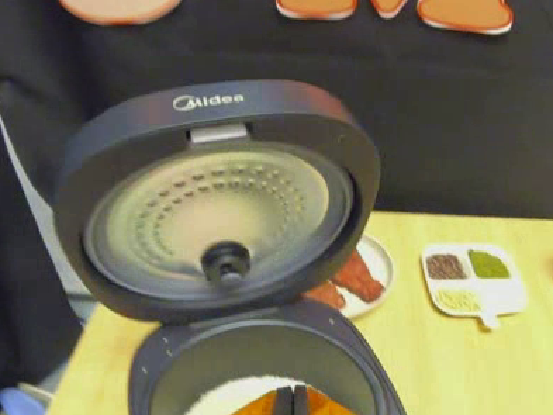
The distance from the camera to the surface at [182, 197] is 32.1 cm.
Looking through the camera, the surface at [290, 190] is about 33.1 cm away.
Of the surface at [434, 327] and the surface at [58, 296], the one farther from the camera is the surface at [58, 296].
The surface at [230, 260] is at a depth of 37.2 cm.
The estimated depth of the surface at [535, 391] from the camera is 46.1 cm.
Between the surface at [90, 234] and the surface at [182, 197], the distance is 7.5 cm.
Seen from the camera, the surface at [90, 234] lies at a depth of 31.0 cm.
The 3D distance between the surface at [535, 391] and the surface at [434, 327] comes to 17.7 cm.
